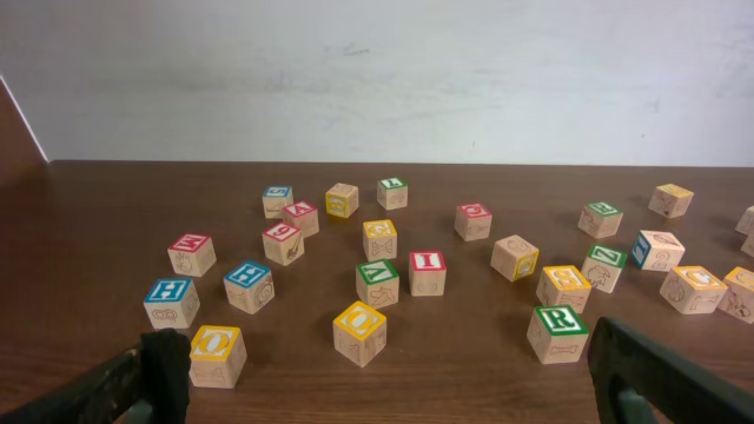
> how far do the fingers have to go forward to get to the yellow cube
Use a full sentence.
The forward offset of the yellow cube from the gripper's fingertips along the gripper's axis is 277 mm.
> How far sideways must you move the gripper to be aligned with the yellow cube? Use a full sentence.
The left/right displacement of the yellow cube relative to the tool tip is 2 mm right.
